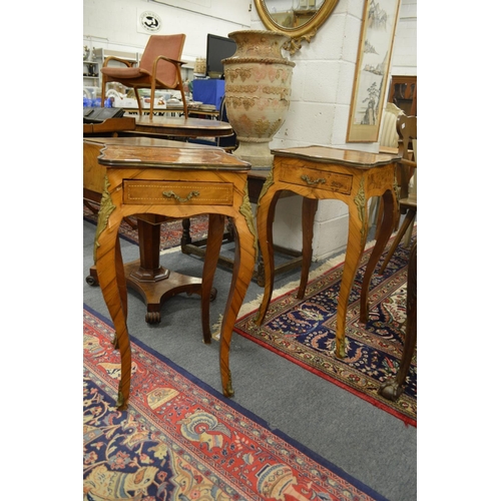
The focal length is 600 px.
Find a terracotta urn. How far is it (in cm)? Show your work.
Location: (257, 92)
Edges: (255, 167), (260, 30)
Size in pixels = √((260 − 255)² + (167 − 30)²) = 137 px
Real size ≈ 67.7 cm
Depth = focal length × real size ÷ size in pixels = 600 × 67.7 ÷ 137 = 296.5 cm
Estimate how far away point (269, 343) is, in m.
2.594
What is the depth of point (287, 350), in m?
2.548
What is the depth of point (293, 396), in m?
2.287
